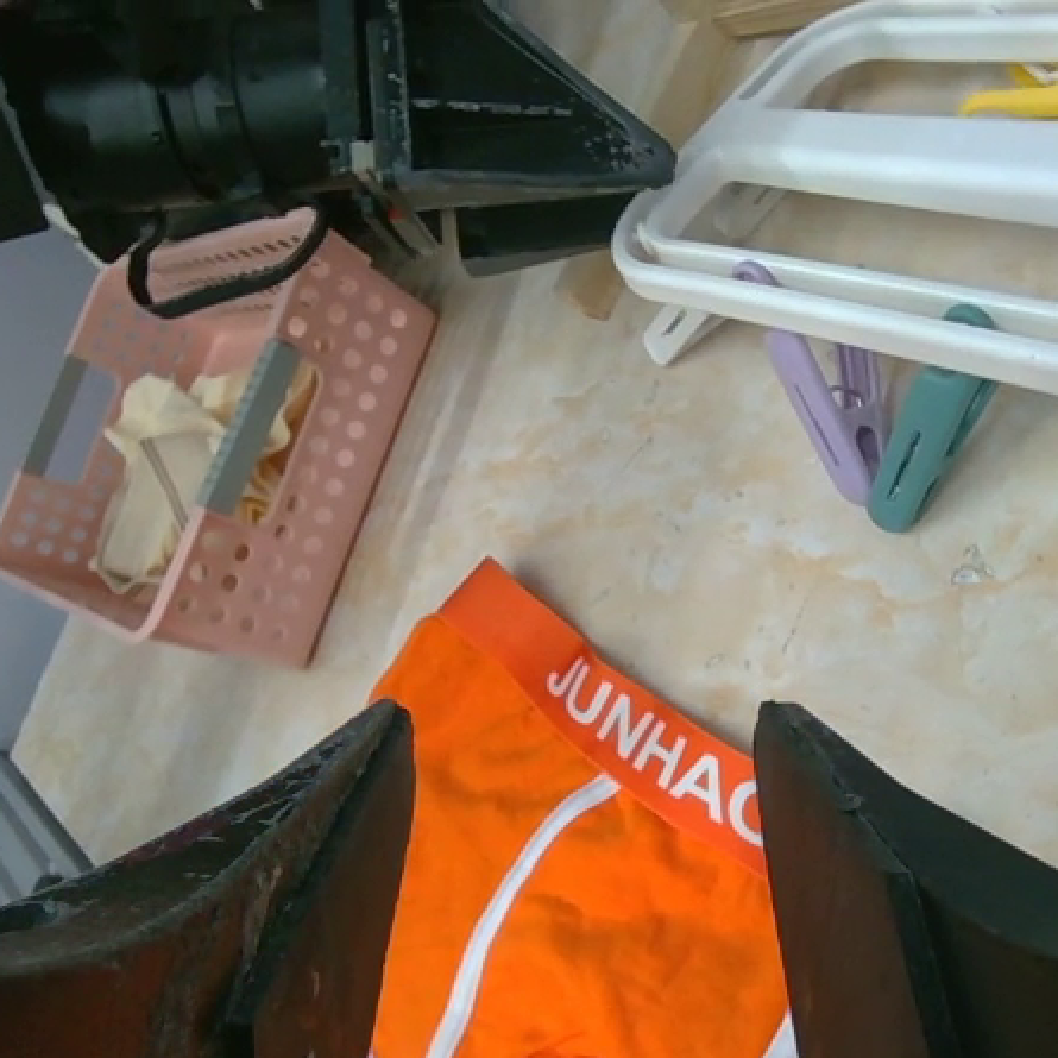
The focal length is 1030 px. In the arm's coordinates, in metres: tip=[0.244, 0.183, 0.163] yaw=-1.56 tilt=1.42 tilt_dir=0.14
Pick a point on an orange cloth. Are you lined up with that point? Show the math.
Orange cloth: pixel (583, 1009)
Where the gripper would land, going straight down: (1001, 891)
Offset right in the picture ≈ -0.122 m
Offset up in the picture ≈ -0.019 m
Picture right, in the arm's axes = (cos(yaw), sin(yaw)) = (cos(-1.56), sin(-1.56)) = (0.011, -1.000)
Picture up, in the arm's axes = (-sin(yaw), cos(yaw)) = (1.000, 0.011)
Move = offset right * picture right + offset up * picture up = -0.122 * (0.011, -1.000) + (-0.019) * (1.000, 0.011) = (-0.020, 0.122) m
Target = tip + move = (0.244, 0.183) + (-0.020, 0.122) = (0.224, 0.305) m
Distance to move = sqrt((-0.020)^2 + 0.122^2) = 0.124 m
Lined up (within 0.02 m)? 0.124 >= 0.02, so no
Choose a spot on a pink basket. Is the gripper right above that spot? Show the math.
Pink basket: pixel (241, 600)
Where the gripper would land, going straight down: (1001, 891)
Offset right in the picture ≈ -0.297 m
Offset up in the picture ≈ 0.161 m
Picture right, in the arm's axes = (cos(yaw), sin(yaw)) = (cos(-1.56), sin(-1.56)) = (0.011, -1.000)
Picture up, in the arm's axes = (-sin(yaw), cos(yaw)) = (1.000, 0.011)
Move = offset right * picture right + offset up * picture up = -0.297 * (0.011, -1.000) + 0.161 * (1.000, 0.011) = (0.158, 0.299) m
Target = tip + move = (0.244, 0.183) + (0.158, 0.299) = (0.402, 0.482) m
Distance to move = sqrt(0.158^2 + 0.299^2) = 0.338 m
Lined up (within 0.02 m)? 0.338 >= 0.02, so no
